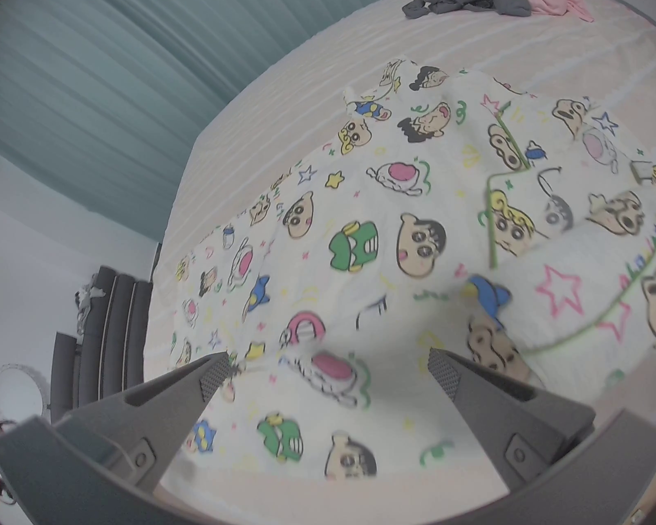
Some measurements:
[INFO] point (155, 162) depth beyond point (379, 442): 1.126 metres
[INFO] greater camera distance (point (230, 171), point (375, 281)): point (230, 171)
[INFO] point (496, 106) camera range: 0.130 metres
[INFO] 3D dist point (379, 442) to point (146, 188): 2.129 metres
